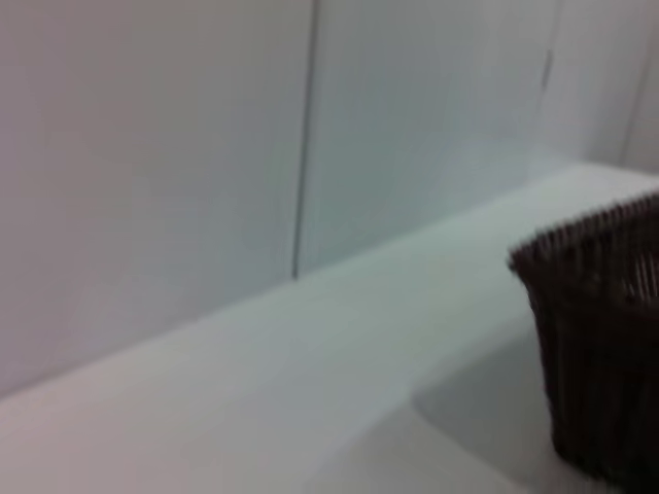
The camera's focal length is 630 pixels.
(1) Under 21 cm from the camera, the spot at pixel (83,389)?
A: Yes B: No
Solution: B
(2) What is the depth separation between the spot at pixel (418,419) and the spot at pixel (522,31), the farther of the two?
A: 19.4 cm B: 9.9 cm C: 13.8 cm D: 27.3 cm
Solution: D
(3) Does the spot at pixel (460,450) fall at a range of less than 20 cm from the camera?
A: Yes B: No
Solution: B
